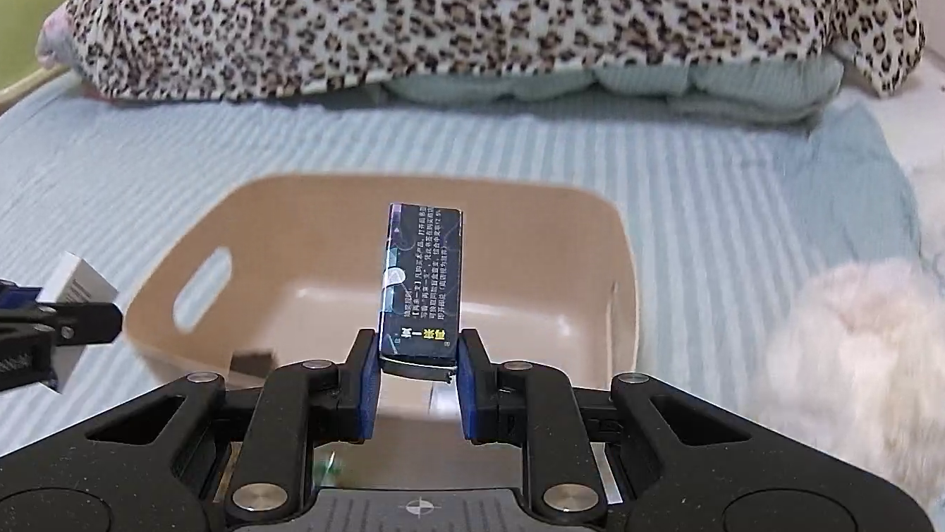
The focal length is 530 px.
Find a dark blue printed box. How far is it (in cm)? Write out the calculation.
Position in the image: (422, 278)
Edge pixels: (381, 290), (460, 294)
Size in the image = sqrt((460 - 381)^2 + (294 - 290)^2) = 79 px
True size ≈ 2.0 cm
Distance from the camera = focal length * true size / size in the image = 530 * 2.0 / 79 = 13.4 cm
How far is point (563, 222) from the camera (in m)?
0.378
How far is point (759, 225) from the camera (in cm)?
47.5
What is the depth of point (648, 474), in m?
0.065
